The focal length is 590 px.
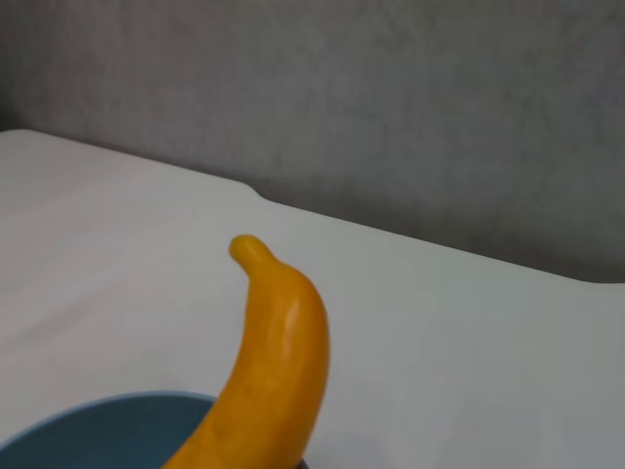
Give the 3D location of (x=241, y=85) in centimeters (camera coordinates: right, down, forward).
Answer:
(-8.0, -15.7, 61.7)

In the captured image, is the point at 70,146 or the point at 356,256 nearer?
the point at 356,256

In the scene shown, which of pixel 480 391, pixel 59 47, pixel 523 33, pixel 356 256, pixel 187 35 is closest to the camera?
pixel 480 391

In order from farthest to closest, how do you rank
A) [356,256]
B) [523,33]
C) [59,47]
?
[59,47], [356,256], [523,33]

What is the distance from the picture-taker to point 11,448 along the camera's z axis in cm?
25.6

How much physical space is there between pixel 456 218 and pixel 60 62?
530 mm

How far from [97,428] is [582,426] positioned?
264 mm

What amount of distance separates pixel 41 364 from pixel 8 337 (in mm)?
46

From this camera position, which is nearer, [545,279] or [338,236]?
[545,279]

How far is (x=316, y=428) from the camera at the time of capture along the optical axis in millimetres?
341

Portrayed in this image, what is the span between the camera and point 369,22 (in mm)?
508

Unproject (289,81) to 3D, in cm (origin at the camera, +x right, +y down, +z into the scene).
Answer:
(-2.9, -15.2, 58.3)

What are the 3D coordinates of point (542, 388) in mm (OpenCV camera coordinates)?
(139, 95, 373)

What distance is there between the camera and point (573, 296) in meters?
0.462

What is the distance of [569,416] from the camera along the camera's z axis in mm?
352

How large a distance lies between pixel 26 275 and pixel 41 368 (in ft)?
0.433

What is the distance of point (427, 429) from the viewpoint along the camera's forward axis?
342 mm

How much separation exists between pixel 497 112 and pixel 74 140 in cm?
58.0

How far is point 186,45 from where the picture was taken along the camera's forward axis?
0.628 m

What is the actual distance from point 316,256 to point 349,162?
11.9 centimetres

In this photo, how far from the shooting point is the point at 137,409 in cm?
28.2

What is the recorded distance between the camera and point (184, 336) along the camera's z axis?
41.7 centimetres

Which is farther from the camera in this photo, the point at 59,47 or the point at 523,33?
the point at 59,47
